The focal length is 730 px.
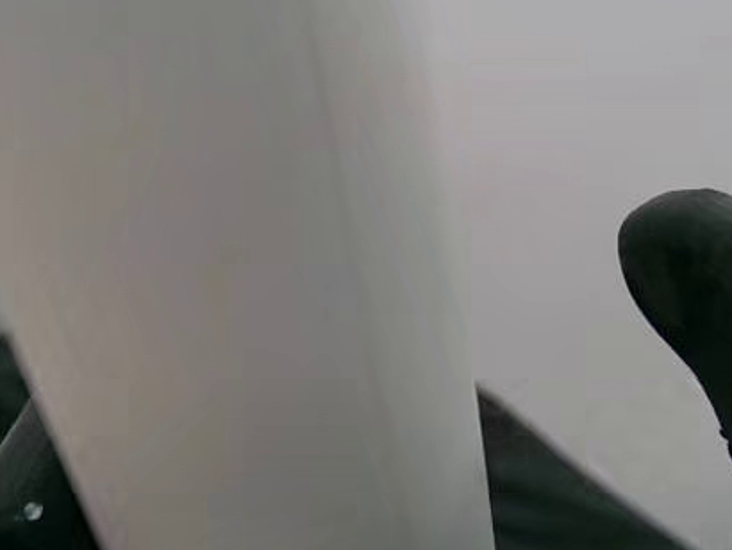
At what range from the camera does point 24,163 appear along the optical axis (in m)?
0.051

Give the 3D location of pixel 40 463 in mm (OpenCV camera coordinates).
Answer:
(-28, 16, 62)

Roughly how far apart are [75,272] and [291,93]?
0.069 feet

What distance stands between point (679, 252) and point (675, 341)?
0.012 metres

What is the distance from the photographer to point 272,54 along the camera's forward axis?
0.052m

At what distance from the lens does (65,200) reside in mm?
52

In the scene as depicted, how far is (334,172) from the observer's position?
56 millimetres

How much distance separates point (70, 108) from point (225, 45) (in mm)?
12

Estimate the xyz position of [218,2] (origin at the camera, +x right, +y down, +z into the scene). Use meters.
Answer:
(-0.010, -0.019, 0.050)

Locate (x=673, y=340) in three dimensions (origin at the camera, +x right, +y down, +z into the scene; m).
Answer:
(0.039, 0.008, 0.092)

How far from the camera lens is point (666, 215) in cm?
9.0

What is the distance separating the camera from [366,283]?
0.060 meters

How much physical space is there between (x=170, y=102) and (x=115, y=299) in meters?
0.016

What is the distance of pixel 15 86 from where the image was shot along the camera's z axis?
49 millimetres

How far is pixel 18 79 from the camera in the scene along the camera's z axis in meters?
0.048

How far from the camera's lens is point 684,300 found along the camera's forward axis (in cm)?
8.7

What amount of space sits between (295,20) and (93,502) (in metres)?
0.042
